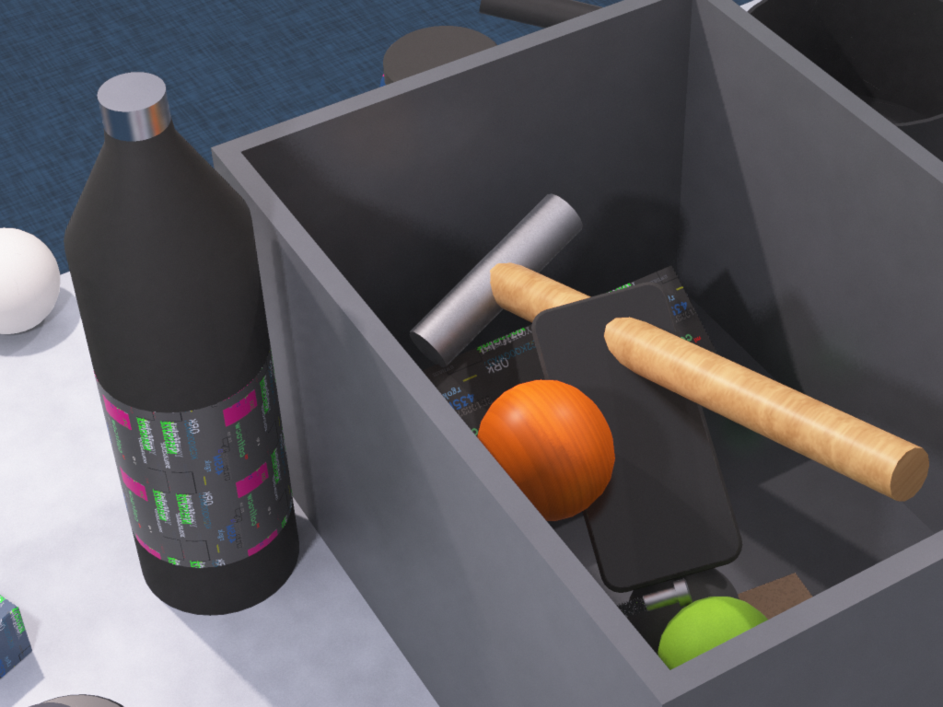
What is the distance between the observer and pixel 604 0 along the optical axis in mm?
2597

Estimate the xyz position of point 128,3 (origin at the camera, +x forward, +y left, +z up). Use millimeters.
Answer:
(2631, 495, 505)

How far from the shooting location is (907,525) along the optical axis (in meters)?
1.011

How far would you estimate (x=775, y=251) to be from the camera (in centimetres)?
104.2

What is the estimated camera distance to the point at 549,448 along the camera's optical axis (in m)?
0.831

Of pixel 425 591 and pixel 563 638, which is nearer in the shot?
pixel 563 638

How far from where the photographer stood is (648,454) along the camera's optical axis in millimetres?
891

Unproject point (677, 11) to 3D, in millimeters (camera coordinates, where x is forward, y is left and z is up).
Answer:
(1020, -115, 191)

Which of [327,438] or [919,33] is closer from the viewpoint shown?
[327,438]

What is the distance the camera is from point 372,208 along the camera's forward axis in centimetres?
98.9

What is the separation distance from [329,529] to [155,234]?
0.244 meters

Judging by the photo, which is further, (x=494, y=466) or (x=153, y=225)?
(x=153, y=225)

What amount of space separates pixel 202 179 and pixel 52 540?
0.293 meters

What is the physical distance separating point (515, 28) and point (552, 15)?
1374 mm

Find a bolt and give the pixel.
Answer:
(659, 599)

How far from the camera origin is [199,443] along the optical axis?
0.893 meters

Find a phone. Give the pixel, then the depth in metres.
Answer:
(654, 445), 0.892 metres

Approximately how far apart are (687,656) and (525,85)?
338mm

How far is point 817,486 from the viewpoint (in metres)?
1.034
